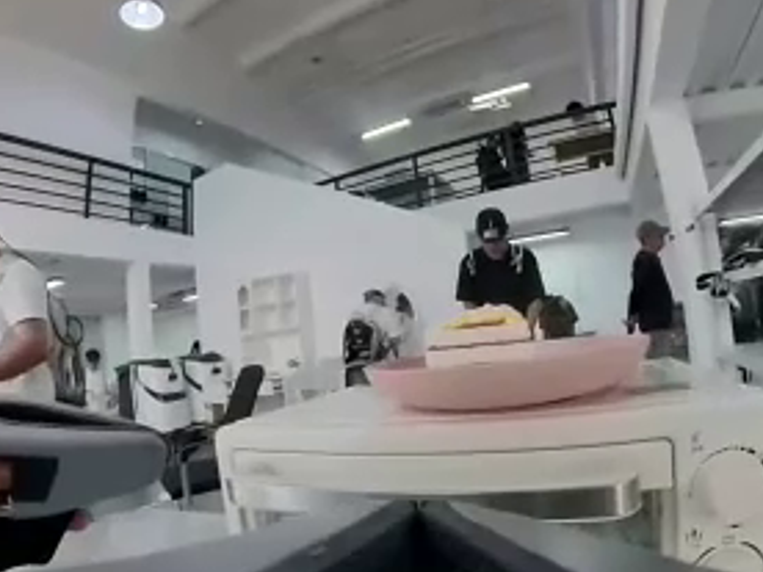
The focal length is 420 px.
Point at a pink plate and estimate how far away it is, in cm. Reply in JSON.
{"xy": [573, 368], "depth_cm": 25.6}
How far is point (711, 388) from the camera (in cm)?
25.2
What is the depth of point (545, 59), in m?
6.72
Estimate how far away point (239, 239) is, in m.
4.93
